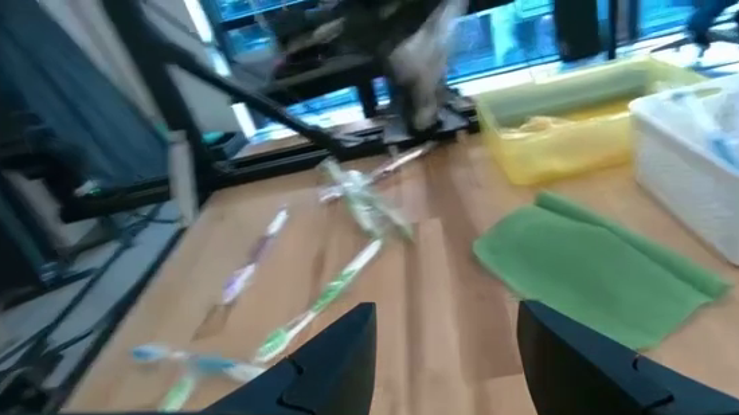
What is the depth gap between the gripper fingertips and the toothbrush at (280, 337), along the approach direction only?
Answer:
Depth-wise, along the approach, the toothbrush at (280, 337) lies in front of the fingers by 24.0cm.
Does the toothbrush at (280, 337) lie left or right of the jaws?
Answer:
The lateral correction needed for the toothbrush at (280, 337) is to the left.
